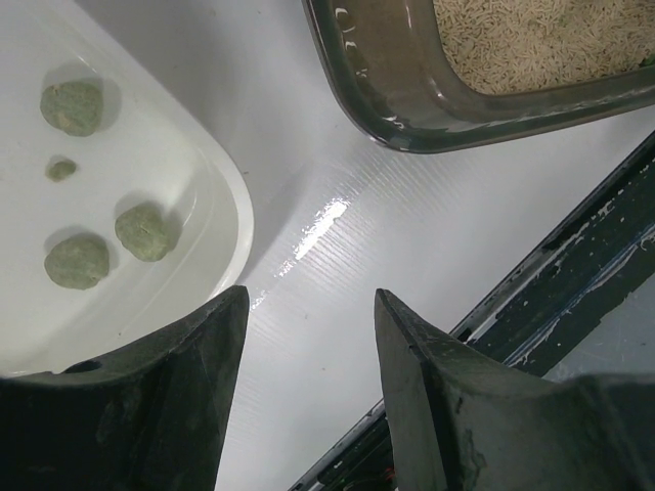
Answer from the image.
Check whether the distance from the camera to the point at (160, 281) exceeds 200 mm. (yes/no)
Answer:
Yes.
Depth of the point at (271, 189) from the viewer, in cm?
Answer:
28.6 cm.
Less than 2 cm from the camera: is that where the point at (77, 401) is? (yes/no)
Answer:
No.
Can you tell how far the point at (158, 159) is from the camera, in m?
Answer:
0.258 m.
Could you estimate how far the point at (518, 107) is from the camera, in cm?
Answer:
18.8 cm.
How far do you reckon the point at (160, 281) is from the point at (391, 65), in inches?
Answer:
8.5 in.
